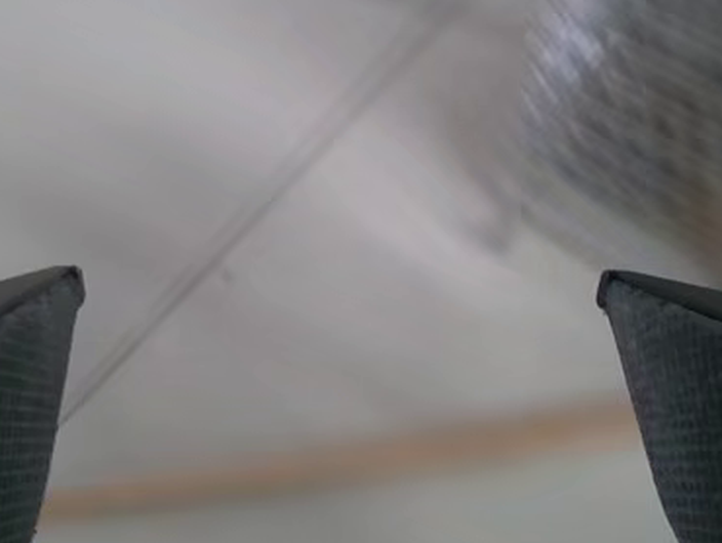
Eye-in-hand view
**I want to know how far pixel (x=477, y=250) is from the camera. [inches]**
8.4 in

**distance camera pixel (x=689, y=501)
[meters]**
0.088 m

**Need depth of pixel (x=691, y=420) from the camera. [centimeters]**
8.7 cm

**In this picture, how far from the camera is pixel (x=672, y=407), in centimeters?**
9.2 cm

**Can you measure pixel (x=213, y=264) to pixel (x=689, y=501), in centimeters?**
14.6 cm

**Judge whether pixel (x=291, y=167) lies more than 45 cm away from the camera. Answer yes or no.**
no

